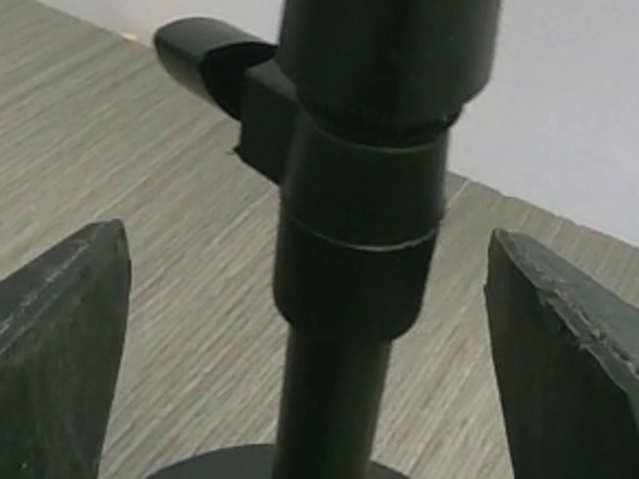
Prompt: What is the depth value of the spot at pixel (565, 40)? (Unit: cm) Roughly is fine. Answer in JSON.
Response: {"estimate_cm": 36}

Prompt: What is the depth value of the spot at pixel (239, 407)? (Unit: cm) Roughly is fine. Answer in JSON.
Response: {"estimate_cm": 27}

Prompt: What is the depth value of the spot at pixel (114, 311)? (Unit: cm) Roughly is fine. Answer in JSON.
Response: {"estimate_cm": 14}

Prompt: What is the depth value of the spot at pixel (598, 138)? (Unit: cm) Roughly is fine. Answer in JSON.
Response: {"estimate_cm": 38}

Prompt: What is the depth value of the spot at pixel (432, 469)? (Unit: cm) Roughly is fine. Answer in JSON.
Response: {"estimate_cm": 26}

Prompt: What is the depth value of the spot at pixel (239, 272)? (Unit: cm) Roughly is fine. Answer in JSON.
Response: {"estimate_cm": 31}

